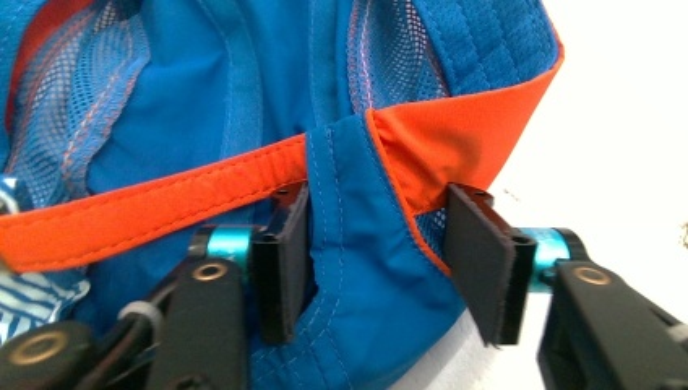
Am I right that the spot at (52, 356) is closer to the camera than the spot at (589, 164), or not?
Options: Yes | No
Yes
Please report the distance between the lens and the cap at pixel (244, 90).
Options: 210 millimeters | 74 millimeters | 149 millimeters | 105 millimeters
105 millimeters
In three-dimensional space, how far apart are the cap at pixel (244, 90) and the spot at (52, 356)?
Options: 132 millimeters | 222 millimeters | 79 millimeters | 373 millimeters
79 millimeters
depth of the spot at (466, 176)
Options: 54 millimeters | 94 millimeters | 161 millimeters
94 millimeters
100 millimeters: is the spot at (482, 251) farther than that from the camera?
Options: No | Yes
No
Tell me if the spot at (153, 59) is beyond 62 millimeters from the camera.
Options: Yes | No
Yes
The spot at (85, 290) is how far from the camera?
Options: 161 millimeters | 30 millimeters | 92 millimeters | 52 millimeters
92 millimeters
